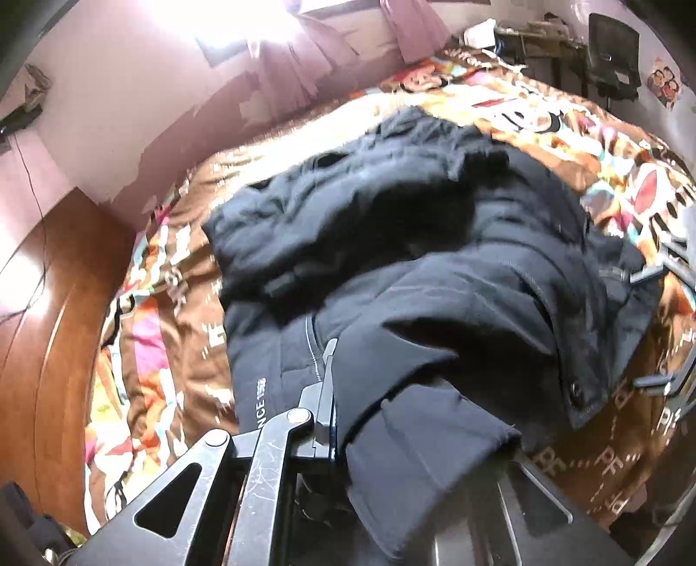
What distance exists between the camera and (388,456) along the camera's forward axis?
0.063 meters

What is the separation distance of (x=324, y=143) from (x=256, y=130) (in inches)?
27.98

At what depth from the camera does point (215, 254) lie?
373 mm

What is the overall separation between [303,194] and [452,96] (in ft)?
2.763

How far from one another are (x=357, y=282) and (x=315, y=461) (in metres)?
0.223

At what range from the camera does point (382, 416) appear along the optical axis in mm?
77

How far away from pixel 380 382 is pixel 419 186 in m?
0.256

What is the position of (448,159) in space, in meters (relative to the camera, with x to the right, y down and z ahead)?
(0.133, -0.166, 0.314)

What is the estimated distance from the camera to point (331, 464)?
0.212 feet

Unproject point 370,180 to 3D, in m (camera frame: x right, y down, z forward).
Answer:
(0.026, -0.121, 0.297)

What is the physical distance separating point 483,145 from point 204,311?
1.623 ft

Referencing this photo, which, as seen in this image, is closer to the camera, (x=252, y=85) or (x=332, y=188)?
(x=332, y=188)

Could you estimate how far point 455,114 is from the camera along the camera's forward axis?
48.3cm

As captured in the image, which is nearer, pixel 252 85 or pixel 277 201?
pixel 277 201

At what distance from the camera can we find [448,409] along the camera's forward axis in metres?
0.068

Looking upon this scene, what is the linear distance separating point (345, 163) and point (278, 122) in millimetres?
943

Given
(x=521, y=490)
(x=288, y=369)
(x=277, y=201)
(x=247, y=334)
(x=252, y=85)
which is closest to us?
(x=521, y=490)

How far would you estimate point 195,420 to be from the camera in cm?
27.1

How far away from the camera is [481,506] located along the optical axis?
0.041m

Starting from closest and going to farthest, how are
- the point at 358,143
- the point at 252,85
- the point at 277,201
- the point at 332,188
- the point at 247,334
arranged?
the point at 247,334
the point at 332,188
the point at 277,201
the point at 358,143
the point at 252,85

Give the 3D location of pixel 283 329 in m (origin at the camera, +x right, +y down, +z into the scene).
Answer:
(-0.066, 0.047, 0.265)

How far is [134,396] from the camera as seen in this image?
38.7cm

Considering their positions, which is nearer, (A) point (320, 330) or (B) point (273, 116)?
(A) point (320, 330)
